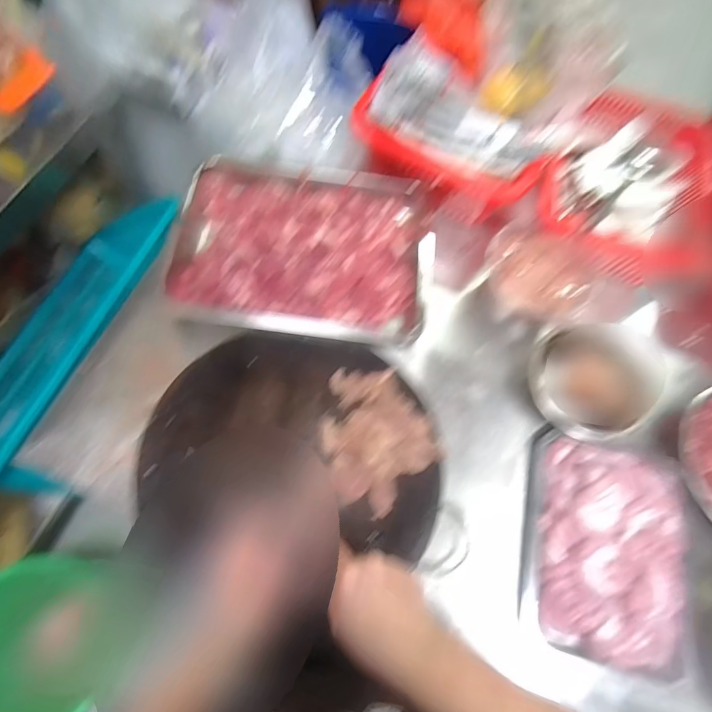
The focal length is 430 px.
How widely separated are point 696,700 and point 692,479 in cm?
22.5

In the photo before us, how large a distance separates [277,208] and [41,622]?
109.2cm

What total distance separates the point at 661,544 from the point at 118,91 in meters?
0.954

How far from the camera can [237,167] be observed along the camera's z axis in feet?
2.052

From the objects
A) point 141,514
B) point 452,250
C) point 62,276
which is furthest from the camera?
point 62,276

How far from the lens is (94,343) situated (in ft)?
1.947

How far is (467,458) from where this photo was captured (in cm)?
53.8

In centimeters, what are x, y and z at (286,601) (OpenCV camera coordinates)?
(-6.7, 23.7, 41.5)

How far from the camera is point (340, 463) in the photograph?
0.471 m

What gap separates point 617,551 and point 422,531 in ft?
0.687

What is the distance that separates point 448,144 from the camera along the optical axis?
0.594 metres

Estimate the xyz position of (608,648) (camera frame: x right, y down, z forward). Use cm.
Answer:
(26.3, 30.4, 44.7)

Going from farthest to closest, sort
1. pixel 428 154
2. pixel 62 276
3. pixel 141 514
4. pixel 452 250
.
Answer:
pixel 62 276, pixel 452 250, pixel 428 154, pixel 141 514

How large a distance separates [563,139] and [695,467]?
1.432ft

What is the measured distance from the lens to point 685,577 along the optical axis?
1.522 ft

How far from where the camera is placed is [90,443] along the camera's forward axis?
525 millimetres

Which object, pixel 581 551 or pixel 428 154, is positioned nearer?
pixel 581 551

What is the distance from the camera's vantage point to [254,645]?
397 mm

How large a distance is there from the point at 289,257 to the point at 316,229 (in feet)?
0.196

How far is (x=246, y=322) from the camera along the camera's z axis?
56.9cm

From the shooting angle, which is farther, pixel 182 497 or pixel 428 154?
pixel 428 154

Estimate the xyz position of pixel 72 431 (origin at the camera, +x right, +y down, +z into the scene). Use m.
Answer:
(-0.349, 0.094, 0.531)

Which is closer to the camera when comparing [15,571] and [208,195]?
[208,195]
